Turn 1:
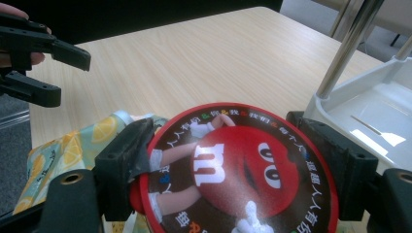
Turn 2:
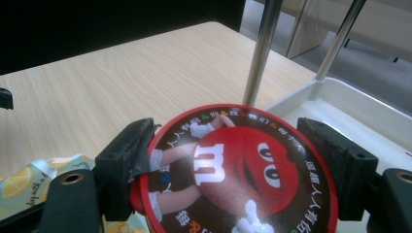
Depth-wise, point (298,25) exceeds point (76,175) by 1385 mm.
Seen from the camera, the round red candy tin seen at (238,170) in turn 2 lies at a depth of 75 mm.
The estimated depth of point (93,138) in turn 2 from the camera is 302 mm.
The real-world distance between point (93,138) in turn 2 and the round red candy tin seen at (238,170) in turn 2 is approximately 285 mm.
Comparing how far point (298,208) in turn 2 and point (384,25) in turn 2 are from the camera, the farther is point (384,25) in turn 2.
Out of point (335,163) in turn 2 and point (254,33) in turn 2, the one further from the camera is point (254,33) in turn 2.
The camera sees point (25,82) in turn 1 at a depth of 183 mm.
